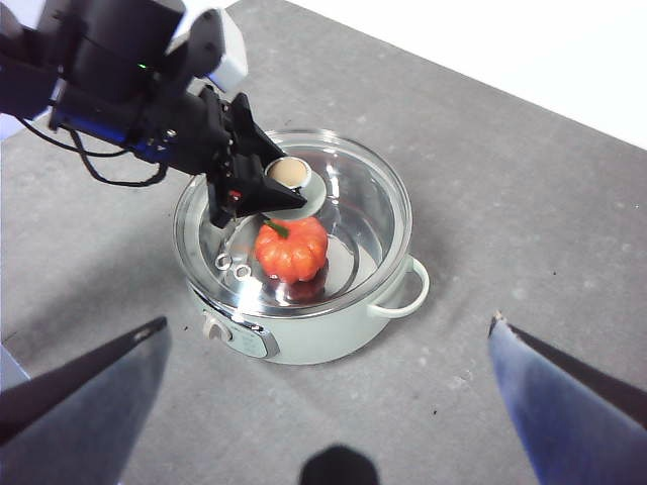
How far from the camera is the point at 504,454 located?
45.8 cm

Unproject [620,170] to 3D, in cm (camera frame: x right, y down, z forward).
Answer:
(42.2, -10.4, 67.0)

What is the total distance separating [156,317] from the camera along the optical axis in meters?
0.556

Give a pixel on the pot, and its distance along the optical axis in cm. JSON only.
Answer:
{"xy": [314, 334], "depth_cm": 43.1}

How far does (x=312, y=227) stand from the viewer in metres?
0.495

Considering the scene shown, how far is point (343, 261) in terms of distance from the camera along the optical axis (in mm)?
566

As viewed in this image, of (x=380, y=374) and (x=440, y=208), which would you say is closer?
(x=380, y=374)

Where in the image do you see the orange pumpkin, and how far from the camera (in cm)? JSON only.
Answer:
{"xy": [291, 250], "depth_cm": 48.2}

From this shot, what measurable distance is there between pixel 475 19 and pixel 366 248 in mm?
445

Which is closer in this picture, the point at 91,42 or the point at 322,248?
the point at 91,42

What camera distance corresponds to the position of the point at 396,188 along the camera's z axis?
1.596ft

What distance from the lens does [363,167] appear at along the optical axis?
1.667 feet

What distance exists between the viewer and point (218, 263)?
1.637 ft

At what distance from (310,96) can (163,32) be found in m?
0.519

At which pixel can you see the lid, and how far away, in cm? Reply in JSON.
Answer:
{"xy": [364, 202], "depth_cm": 53.6}

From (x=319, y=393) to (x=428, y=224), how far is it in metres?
0.271

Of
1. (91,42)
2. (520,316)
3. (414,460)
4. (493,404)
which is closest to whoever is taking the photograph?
(91,42)

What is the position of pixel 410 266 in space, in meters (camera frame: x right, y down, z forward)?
(0.079, 0.025, 0.455)

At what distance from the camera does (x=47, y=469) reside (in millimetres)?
80

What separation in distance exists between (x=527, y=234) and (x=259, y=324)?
390mm
